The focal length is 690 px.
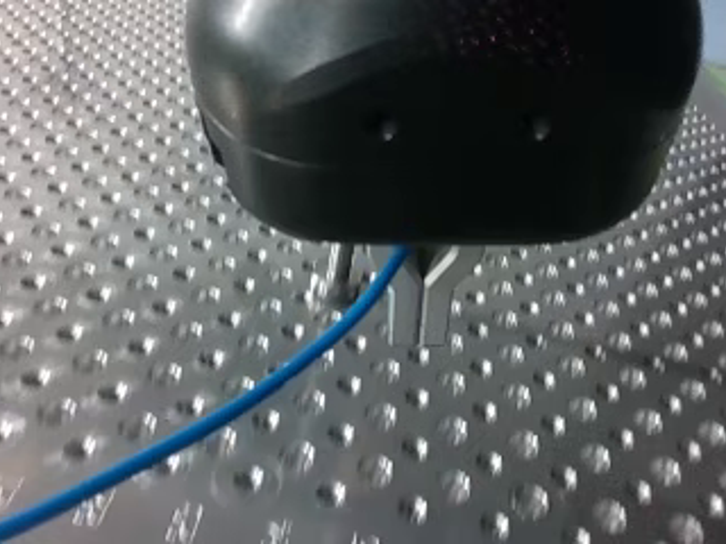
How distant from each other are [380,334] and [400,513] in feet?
0.23

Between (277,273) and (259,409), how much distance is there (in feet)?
0.22

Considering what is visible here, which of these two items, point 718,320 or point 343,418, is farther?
point 718,320

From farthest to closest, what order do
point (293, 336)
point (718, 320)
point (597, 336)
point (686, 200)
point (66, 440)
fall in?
point (686, 200), point (718, 320), point (597, 336), point (293, 336), point (66, 440)

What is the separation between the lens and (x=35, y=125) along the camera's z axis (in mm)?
307

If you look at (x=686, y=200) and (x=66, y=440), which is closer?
(x=66, y=440)

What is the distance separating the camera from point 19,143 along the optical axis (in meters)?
0.29

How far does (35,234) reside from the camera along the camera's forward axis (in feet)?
0.78

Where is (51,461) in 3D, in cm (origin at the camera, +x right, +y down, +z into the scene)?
(-7.1, 4.3, 15.8)

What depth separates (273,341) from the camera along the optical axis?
0.21 meters

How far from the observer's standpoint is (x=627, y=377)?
22.3 centimetres

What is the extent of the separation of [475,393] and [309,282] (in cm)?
7.0

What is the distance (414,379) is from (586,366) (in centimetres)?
6.1

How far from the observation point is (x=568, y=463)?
185 millimetres

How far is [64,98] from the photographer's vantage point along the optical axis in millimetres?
334

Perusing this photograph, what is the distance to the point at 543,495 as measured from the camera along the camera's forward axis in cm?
17.4

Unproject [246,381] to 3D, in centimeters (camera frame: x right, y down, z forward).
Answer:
(-3.2, 3.1, 19.1)

